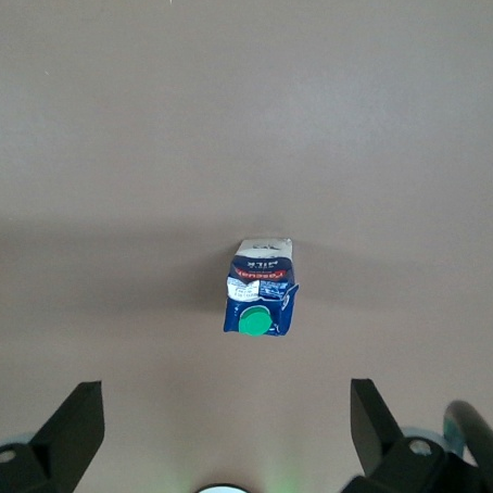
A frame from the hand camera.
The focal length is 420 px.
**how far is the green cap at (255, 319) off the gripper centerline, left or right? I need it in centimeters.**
right: 1.4 cm

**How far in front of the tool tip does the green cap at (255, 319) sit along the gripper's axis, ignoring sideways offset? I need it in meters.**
approx. 0.261 m

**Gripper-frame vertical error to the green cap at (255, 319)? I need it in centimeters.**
down: 5.9 cm

